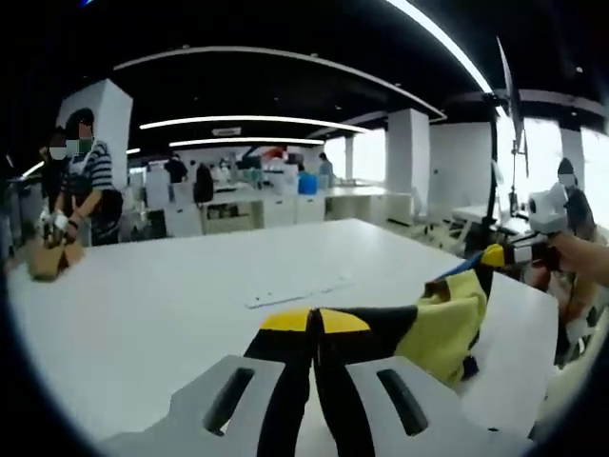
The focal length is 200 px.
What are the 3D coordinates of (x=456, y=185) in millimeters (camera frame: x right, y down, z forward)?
(3047, -859, 3440)

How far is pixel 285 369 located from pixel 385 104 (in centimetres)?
455.2

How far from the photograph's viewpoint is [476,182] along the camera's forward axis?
3.001m

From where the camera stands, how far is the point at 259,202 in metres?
2.379

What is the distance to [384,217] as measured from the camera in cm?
311.5

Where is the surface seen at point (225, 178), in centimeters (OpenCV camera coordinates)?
(-246.3, -133.7, 525.7)

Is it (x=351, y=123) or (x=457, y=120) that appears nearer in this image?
(x=457, y=120)

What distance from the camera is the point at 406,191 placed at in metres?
3.718

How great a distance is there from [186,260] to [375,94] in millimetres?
3916

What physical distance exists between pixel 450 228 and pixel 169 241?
2726 millimetres

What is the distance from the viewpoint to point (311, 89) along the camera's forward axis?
3026mm

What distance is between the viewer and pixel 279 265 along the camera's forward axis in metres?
0.614

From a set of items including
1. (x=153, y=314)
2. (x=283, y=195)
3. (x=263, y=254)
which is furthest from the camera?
(x=283, y=195)

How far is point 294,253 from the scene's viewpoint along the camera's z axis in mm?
704

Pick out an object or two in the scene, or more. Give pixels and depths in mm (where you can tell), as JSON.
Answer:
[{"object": "brown paper bag", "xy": [53, 257]}, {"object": "garment", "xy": [447, 319]}, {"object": "flat pale strip", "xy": [301, 288], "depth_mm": 485}, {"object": "white table", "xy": [152, 306], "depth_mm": 346}]

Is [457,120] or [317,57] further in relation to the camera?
[457,120]

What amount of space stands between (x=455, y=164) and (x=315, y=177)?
320.2 cm

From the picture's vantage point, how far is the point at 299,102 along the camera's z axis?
3.657 meters
